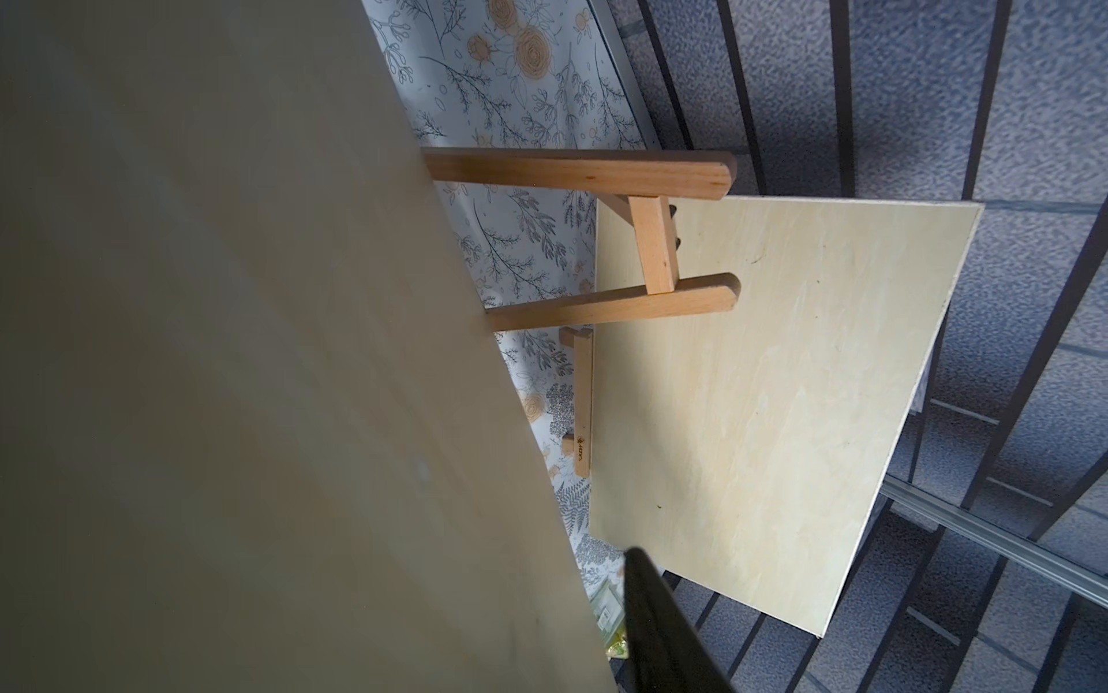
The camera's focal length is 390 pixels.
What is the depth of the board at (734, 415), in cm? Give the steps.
Real size ≈ 43.4 cm
Edge pixels: (676, 572), (815, 199)
Size in pixels = sqrt((815 - 676)^2 + (572 - 199)^2) = 398 px
Depth = focal length * real size / size in pixels = 390 * 43.4 / 398 = 42.5 cm
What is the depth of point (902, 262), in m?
0.301
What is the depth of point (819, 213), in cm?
31.5
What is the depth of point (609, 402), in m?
0.471
